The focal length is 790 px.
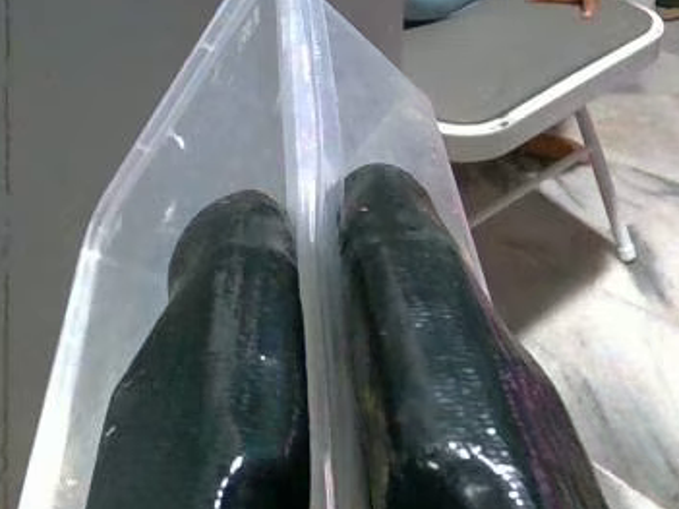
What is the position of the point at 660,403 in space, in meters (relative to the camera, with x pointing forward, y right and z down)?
(1.054, 0.397, 0.182)

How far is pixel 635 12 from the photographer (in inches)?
37.68

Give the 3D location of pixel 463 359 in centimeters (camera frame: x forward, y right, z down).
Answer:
(6.4, 0.9, 0.8)

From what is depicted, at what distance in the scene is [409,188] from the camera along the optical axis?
0.089 m

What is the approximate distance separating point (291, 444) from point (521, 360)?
2.0 cm

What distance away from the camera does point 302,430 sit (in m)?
0.063

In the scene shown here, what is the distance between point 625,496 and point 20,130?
836 millimetres

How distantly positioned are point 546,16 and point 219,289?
3.178 ft

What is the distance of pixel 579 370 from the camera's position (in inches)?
42.78

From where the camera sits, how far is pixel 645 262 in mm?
1219

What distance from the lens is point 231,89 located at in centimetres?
15.2

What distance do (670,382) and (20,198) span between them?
91.6cm

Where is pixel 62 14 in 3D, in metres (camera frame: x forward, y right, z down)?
(0.365, -0.136, -0.118)

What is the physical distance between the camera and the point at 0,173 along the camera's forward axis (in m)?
0.383

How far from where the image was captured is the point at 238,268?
0.233ft

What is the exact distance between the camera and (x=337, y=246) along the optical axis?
0.085 m
